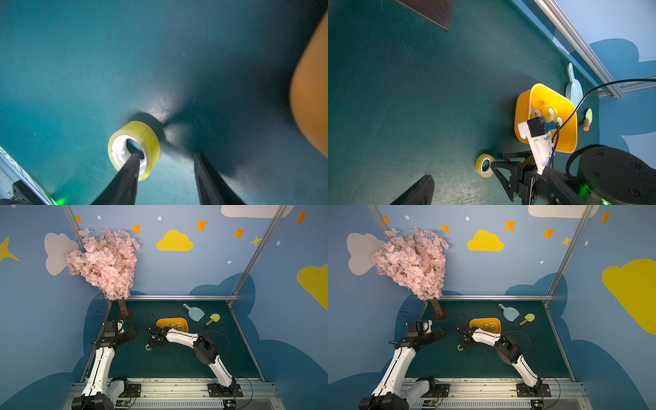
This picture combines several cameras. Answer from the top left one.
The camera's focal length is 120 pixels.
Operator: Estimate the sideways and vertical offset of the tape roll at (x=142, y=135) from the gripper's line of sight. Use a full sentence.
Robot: To face the tape roll at (x=142, y=135) head-on, the hand should translate 18 millimetres left and 23 millimetres up.
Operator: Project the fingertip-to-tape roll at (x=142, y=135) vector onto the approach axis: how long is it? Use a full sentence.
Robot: The forward distance from the fingertips along the tool axis to the tape roll at (x=142, y=135) is 8 millimetres.
